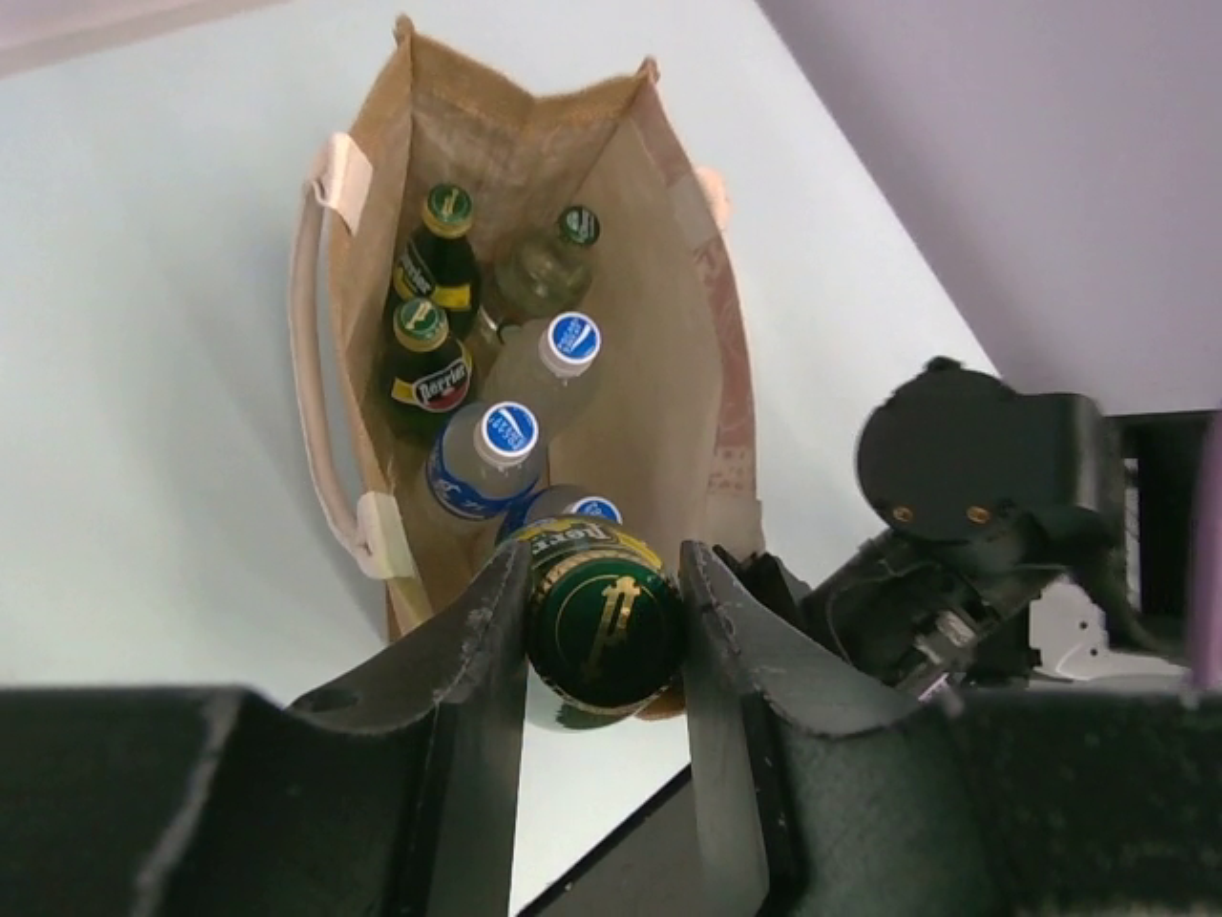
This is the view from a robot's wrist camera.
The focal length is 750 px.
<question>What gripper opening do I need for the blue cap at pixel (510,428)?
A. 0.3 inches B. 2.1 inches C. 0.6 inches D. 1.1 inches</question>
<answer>D</answer>
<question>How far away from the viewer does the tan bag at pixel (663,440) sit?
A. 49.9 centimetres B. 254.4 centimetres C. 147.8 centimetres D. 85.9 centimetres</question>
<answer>A</answer>
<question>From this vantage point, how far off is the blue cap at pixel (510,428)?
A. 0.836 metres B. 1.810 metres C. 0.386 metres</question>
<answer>C</answer>
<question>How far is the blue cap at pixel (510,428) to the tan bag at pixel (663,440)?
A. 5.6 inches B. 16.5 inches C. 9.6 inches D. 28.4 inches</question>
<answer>A</answer>
